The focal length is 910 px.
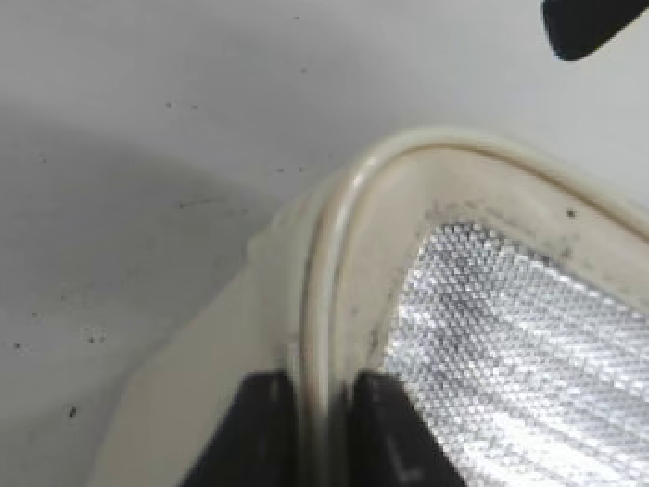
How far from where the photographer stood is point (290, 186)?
29.0cm

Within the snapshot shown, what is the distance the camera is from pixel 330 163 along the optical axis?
298 millimetres

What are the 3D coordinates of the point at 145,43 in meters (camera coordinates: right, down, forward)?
(-0.058, -0.065, 0.290)

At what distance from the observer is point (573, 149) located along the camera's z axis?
1.094 feet

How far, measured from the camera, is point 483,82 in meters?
0.330

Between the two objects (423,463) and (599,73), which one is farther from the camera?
(599,73)

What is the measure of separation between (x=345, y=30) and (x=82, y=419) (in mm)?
158

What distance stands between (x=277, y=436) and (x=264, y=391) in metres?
0.012

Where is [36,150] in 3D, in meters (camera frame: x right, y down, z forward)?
(-0.086, -0.028, 0.268)

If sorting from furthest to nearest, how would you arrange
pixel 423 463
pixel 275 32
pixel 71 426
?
1. pixel 275 32
2. pixel 71 426
3. pixel 423 463

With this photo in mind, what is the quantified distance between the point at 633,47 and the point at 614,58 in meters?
0.011

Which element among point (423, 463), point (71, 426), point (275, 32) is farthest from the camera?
point (275, 32)

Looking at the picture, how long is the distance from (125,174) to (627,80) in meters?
0.197

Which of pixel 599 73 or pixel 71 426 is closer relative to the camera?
pixel 71 426

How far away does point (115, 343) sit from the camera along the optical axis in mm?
258

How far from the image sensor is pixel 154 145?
28.1cm

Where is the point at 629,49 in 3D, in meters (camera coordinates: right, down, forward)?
(0.119, -0.076, 0.356)

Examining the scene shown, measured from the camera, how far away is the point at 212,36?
299 millimetres

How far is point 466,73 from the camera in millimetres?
329

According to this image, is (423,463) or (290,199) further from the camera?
(290,199)

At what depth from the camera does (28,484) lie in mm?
240

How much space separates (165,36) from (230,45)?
0.022 meters
